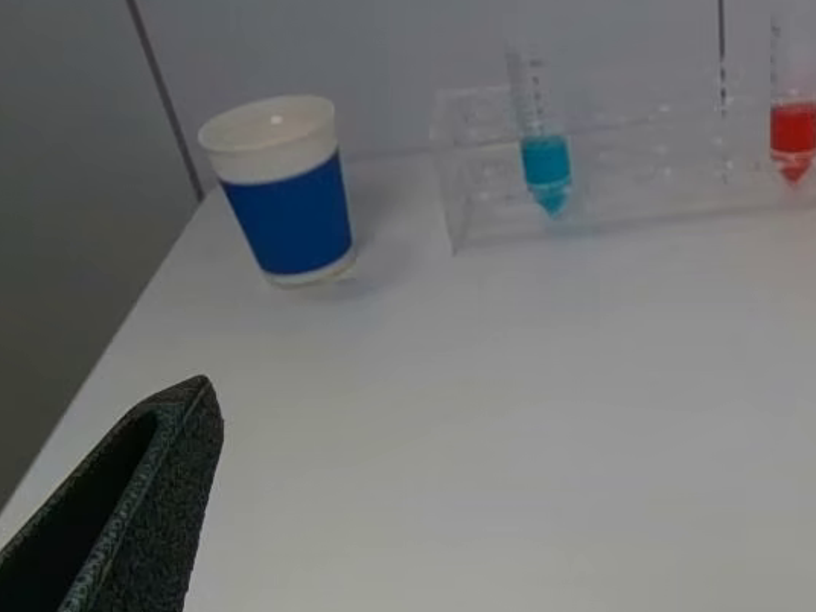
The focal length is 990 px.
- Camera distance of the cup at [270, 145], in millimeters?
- 544 millimeters
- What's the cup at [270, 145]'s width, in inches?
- 2.6 inches
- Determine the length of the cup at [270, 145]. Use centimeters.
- 11.5 centimeters
